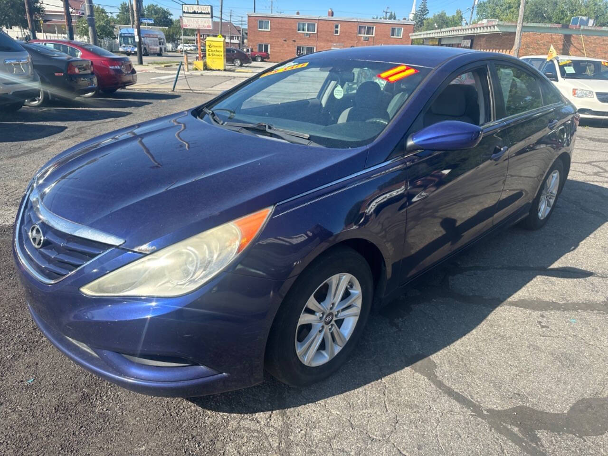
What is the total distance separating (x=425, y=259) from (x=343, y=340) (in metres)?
0.81

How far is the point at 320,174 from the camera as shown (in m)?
2.27

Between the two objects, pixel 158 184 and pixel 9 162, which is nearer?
pixel 158 184

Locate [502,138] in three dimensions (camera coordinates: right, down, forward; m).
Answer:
(1.45, -0.65, 3.45)

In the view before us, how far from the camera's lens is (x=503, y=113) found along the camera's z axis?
11.6ft

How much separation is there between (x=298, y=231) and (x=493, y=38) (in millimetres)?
36039

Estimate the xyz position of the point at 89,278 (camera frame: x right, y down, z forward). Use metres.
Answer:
(-0.87, 0.20, 1.91)

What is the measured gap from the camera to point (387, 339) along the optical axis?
2904mm

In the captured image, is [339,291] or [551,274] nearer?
[339,291]

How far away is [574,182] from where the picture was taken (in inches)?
255

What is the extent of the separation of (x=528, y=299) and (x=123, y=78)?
12.5 m

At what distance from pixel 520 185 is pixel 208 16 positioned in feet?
102

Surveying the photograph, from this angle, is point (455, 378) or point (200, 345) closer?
point (200, 345)

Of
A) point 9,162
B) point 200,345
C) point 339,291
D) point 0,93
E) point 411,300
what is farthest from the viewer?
point 0,93

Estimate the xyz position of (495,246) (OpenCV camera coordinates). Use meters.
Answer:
(1.76, 0.17, 4.34)

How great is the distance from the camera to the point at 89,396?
7.64 feet

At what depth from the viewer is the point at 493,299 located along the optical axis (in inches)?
135

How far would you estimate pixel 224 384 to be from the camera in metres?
2.05

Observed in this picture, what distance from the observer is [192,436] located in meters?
2.14

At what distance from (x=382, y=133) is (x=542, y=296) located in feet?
6.26

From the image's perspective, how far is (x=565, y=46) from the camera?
3200 centimetres

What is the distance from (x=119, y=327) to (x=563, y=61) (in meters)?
13.5

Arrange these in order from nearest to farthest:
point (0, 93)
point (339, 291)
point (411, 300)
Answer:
point (339, 291) < point (411, 300) < point (0, 93)
